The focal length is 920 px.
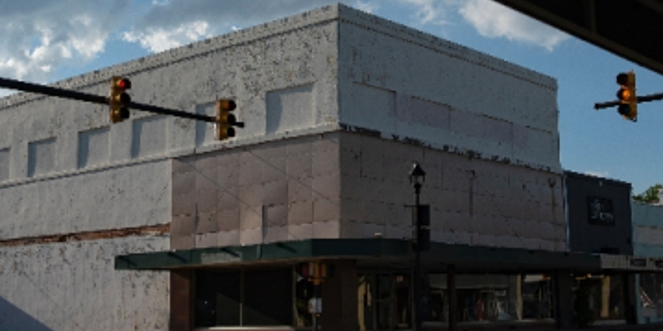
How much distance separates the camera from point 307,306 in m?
31.4

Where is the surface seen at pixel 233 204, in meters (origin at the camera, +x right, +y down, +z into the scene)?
(-3.48, 1.37, 33.68)

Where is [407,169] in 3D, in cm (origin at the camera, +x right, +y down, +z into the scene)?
(270, 13, 3280)

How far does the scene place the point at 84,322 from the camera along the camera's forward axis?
3829cm

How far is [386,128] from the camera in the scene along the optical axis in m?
32.6

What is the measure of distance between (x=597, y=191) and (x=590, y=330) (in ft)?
28.1

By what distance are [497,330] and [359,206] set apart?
386 inches

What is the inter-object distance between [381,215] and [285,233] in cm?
333

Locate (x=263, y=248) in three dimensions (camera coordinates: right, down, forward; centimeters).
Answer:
(-216, 264, 3011)

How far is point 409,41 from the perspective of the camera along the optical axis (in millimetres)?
33896

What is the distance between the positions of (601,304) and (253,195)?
1992 centimetres

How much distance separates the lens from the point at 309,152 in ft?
103

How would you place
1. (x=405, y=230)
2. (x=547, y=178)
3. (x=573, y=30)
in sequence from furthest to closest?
(x=547, y=178), (x=405, y=230), (x=573, y=30)

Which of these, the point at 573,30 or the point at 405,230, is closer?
the point at 573,30

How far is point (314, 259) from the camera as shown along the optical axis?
1193 inches

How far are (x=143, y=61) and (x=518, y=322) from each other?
18.7 meters

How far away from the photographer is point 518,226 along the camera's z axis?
1473 inches

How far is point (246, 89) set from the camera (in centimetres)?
3395

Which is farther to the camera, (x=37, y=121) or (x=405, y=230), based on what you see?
(x=37, y=121)

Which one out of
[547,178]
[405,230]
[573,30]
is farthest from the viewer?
[547,178]

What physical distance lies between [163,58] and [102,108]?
11.7ft

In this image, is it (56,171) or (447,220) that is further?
(56,171)

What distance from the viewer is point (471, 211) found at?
35.1 meters
